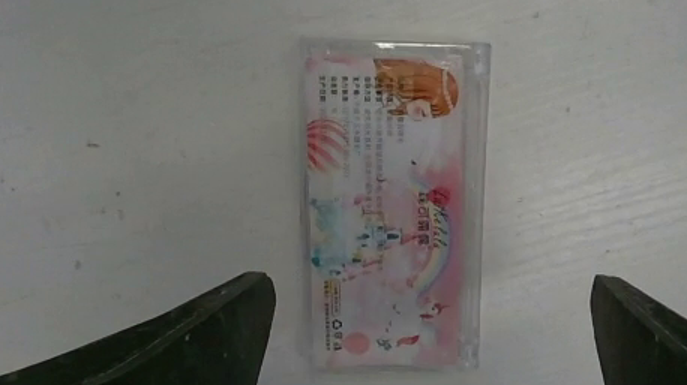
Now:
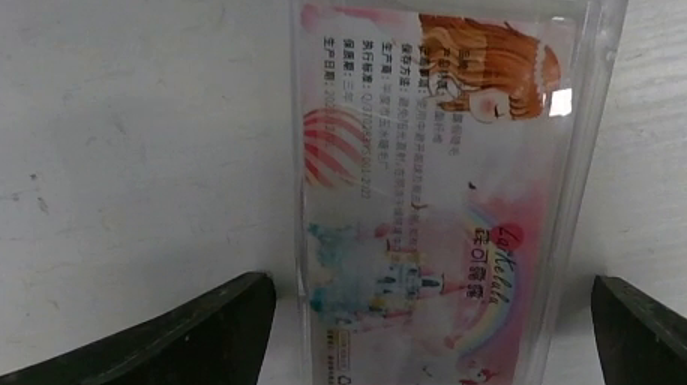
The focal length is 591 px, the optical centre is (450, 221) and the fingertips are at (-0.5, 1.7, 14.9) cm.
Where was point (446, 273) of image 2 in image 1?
[402, 227]
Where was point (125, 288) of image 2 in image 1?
[173, 277]
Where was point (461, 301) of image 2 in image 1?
[414, 248]
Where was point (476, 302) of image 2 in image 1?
[424, 248]
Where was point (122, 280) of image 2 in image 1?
[171, 271]
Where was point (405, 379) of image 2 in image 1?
[381, 318]
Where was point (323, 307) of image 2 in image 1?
[320, 262]
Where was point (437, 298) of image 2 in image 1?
[398, 248]
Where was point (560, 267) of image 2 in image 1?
[477, 217]
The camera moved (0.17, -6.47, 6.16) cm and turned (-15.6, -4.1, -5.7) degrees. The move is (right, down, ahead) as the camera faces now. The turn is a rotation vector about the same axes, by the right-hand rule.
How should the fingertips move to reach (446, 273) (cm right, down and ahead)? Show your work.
Match in image 1: (402, 227)
Lens distortion: small
Corrected for the turn = (402, 227) rotated by (15.6, 4.1, 5.7) degrees = (451, 60)
Shift in y = 60 - 273 = -213 px
Pixels from centre = 60 - 221 = -161 px
Depth = (focal length * move down - pixels from centre * move ahead) / shift = (591 * (-6.47) - (-161) * 6.16) / (-213) = (-3823.77 - (-991.76)) / (-213) = -2832.01 / (-213) = 13.3 cm
Right of the camera = (x - centre x) * depth / focal length = (446 - 450) * 13.3 / 591 = -0.1 cm
Down from the camera = (y - centre y) * depth / focal length = (273 - 221) * 13.3 / 591 = 1.2 cm
Offset = (right, down, depth) - fingertips = (-0.1, 1.2, 13.3) - (-0.5, 1.7, 14.9) = (0.4, -0.5, -1.6) cm
If I closed now, would that point be between the fingertips? maybe
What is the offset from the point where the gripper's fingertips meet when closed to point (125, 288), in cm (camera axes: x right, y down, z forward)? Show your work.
Match in image 1: (173, 277)
Lens distortion: small
Corrected for the turn = (173, 277) rotated by (15.6, 4.1, 5.7) degrees = (223, 90)
Shift in y = 90 - 288 = -198 px
Pixels from centre = 90 - 221 = -131 px
Depth = (focal length * move down - pixels from centre * move ahead) / shift = (591 * (-6.47) - (-131) * 6.16) / (-198) = (-3823.77 - (-806.96)) / (-198) = -3016.81 / (-198) = 15.2 cm
Right of the camera = (x - centre x) * depth / focal length = (125 - 450) * 15.2 / 591 = -8.4 cm
Down from the camera = (y - centre y) * depth / focal length = (288 - 221) * 15.2 / 591 = 1.7 cm
Offset = (right, down, depth) - fingertips = (-8.4, 1.7, 15.2) - (-0.5, 1.7, 14.9) = (-7.9, 0.0, 0.3) cm
If I closed now, would that point be between the fingertips? no
